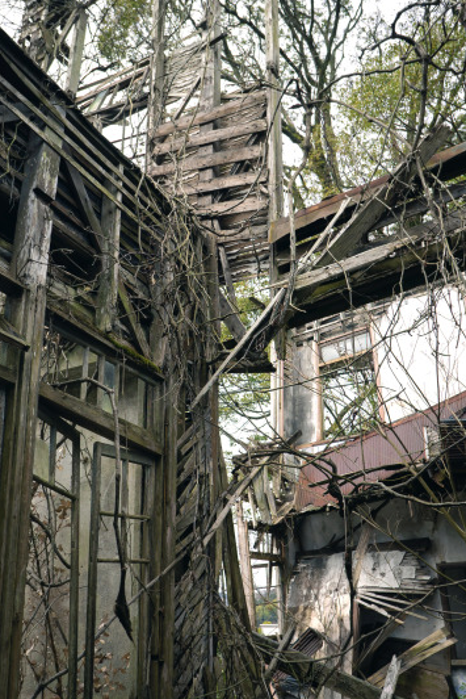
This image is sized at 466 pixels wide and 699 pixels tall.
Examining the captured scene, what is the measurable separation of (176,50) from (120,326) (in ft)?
21.0

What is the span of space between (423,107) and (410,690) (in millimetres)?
8667

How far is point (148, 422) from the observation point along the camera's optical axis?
6830 millimetres

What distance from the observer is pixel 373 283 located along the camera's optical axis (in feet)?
20.4

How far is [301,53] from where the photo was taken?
18.4 m

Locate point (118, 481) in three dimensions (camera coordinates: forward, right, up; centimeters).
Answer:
(490, -89, -103)

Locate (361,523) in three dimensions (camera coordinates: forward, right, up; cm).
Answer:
(1134, 227, -309)

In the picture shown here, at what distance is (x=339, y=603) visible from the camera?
36.4 ft

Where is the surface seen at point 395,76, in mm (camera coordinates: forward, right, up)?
(17161, 4218, 7085)

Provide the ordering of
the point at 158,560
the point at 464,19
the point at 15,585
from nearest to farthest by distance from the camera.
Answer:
1. the point at 15,585
2. the point at 464,19
3. the point at 158,560

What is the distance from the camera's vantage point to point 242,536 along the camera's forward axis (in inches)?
420

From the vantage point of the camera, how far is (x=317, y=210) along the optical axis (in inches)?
254

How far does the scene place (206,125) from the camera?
935cm

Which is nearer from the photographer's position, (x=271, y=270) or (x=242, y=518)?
(x=271, y=270)

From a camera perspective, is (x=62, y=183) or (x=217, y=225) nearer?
(x=62, y=183)

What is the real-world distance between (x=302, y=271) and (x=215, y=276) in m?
1.74

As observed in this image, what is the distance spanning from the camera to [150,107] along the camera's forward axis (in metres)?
10.2

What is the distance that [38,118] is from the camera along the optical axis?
19.0ft

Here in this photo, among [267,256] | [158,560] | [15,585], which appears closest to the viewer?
[15,585]

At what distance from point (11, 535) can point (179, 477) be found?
8.74 feet

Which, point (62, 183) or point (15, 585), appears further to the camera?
point (62, 183)

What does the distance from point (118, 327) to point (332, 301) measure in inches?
87.4

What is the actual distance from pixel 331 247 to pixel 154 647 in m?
4.16
